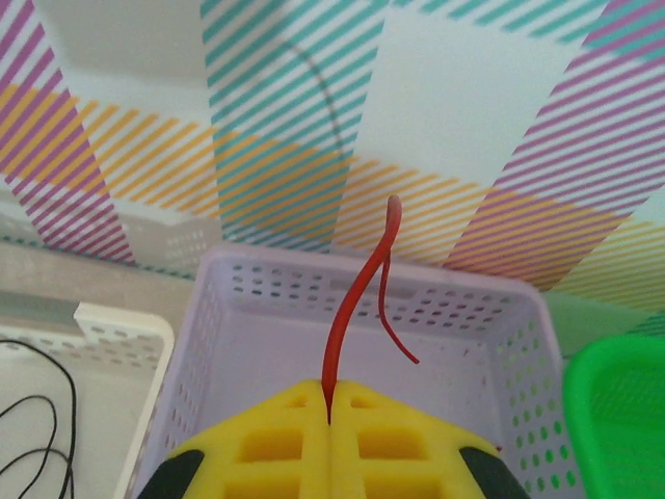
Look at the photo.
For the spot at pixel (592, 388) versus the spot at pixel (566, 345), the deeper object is the spot at pixel (566, 345).
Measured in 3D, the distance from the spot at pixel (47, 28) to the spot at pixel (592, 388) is 0.387 meters.
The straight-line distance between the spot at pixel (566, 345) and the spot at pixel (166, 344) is 0.343 meters.
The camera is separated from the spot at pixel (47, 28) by 0.214 meters.
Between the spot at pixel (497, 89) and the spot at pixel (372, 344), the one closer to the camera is the spot at pixel (497, 89).
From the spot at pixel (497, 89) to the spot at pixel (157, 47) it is 0.176 meters.
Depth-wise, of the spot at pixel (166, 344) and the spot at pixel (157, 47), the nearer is the spot at pixel (157, 47).
